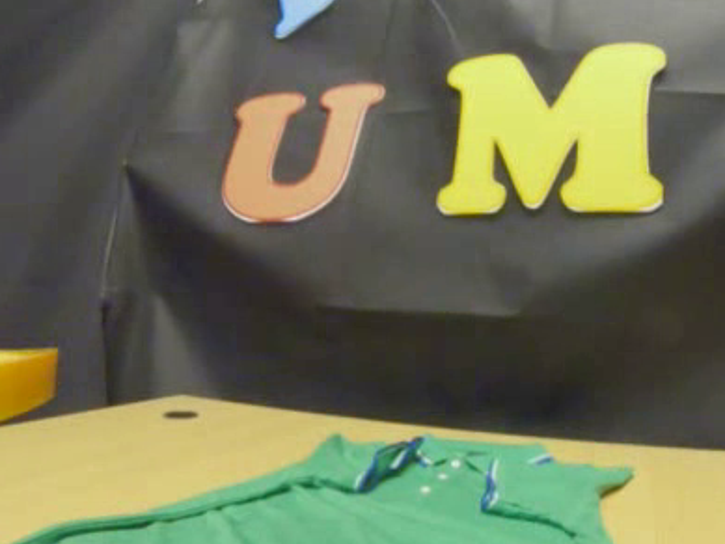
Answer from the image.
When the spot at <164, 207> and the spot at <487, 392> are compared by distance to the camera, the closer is the spot at <487, 392>.
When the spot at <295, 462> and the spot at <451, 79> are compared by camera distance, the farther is the spot at <451, 79>.
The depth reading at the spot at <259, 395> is 1061 mm.
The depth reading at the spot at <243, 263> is 1081 mm.
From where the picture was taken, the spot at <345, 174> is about 1022 mm away.
